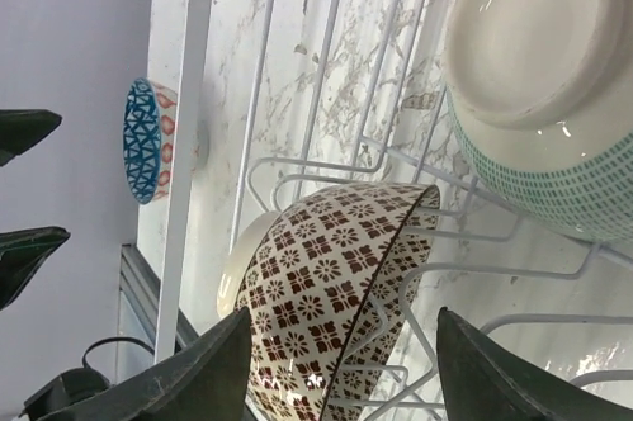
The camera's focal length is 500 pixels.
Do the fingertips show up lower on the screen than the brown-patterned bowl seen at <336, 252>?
yes
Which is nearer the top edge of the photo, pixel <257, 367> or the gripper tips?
the gripper tips
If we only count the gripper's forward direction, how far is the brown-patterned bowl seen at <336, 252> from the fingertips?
about 1.8 cm
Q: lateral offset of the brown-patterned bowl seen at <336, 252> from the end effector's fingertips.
0.2 cm to the left
